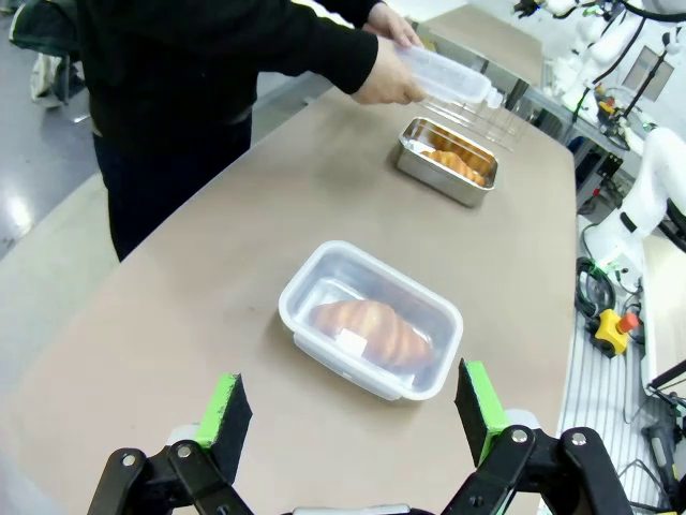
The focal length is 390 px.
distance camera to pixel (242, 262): 0.484 m
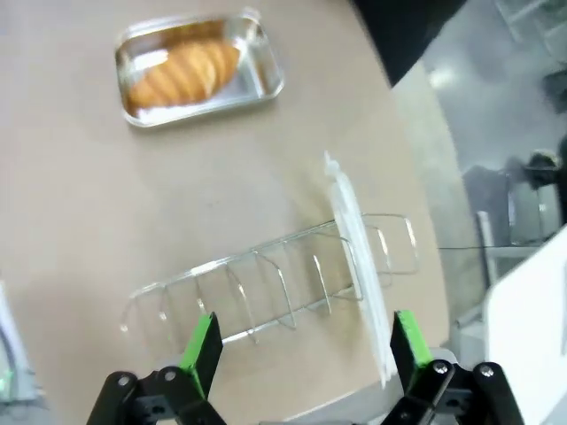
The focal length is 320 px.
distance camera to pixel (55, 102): 0.318 m
